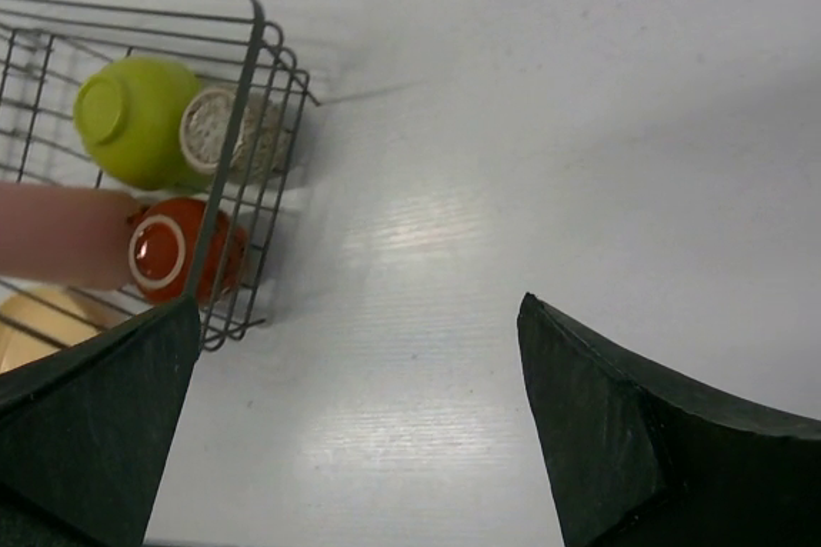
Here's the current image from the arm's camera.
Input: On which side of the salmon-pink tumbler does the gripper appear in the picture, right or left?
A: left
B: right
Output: B
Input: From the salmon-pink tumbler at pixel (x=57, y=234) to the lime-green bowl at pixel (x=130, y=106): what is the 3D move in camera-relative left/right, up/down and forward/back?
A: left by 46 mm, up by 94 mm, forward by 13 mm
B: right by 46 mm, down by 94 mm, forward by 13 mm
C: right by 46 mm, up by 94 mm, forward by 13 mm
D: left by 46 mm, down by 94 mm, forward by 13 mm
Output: C
